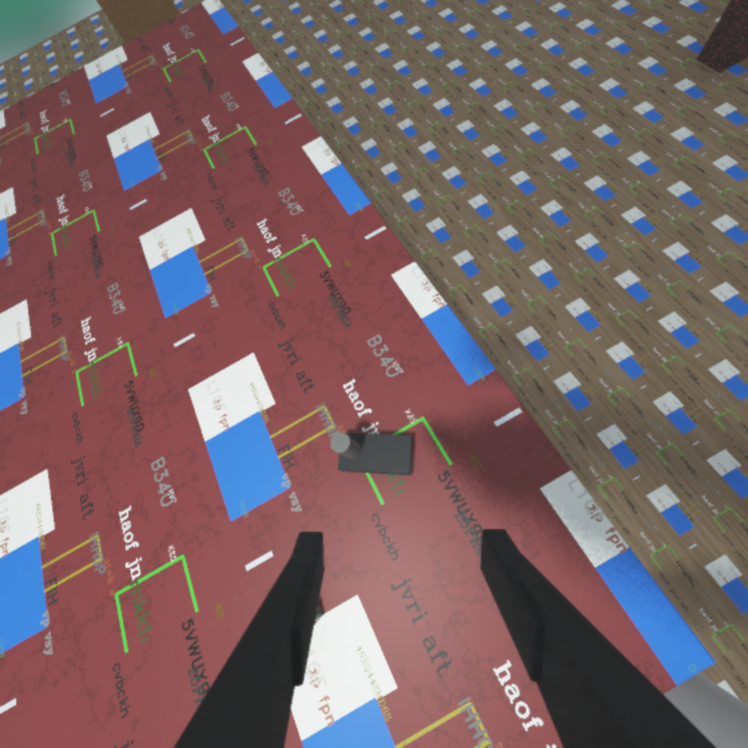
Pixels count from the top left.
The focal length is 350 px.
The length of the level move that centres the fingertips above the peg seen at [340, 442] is 95 mm.
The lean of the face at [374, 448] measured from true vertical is 90 degrees.
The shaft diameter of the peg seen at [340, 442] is 18 mm.
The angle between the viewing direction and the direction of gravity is 22 degrees.
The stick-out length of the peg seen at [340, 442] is 51 mm.
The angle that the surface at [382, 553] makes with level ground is 0 degrees.
